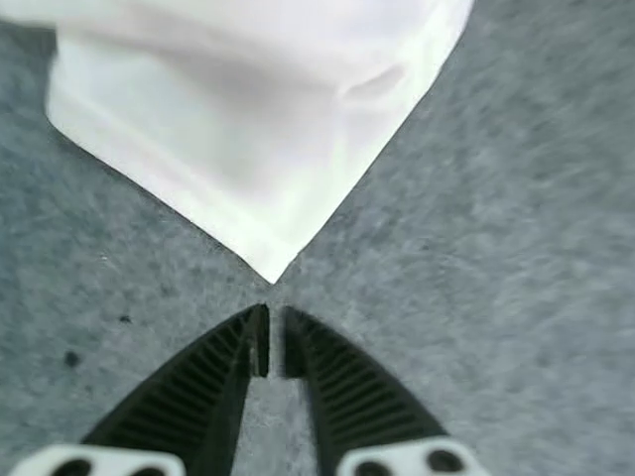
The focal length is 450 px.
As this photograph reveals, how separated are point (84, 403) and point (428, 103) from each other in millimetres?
177

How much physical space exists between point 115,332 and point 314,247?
0.274ft

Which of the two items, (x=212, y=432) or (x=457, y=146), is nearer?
(x=212, y=432)

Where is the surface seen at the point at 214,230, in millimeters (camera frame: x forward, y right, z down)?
(171, -36, -1)

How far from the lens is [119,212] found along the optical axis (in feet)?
0.55

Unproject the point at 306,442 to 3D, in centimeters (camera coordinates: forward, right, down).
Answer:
(18.7, -0.2, 8.6)

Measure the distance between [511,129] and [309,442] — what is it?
0.15m

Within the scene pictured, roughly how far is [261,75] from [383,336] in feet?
0.36

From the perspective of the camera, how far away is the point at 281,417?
18.5 centimetres

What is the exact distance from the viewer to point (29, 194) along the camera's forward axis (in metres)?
0.17

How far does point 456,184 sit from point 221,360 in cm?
11.4

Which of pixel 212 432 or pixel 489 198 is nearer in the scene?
pixel 212 432

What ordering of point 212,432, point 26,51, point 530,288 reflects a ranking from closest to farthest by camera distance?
point 212,432 < point 26,51 < point 530,288

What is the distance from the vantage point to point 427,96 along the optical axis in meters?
0.17

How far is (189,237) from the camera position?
171 mm

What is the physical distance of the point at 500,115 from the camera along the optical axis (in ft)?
0.56

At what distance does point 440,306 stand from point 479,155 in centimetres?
6.1

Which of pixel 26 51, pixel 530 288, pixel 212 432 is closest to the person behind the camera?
pixel 212 432

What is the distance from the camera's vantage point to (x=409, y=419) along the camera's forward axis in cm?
8.5

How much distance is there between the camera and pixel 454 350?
0.603 feet

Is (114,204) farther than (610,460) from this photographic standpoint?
No

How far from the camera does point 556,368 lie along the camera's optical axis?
0.19m

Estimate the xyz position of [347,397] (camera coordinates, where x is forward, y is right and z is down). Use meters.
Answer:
(0.092, 0.007, 0.033)
